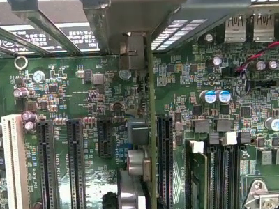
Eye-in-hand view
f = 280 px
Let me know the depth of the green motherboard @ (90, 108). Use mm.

186 millimetres.

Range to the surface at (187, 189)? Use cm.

19.3 centimetres.

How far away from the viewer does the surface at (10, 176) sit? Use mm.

172 millimetres.

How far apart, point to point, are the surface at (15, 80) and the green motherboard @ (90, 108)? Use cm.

5.4 centimetres.

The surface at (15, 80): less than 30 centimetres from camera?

Yes.

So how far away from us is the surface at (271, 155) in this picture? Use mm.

197 millimetres.

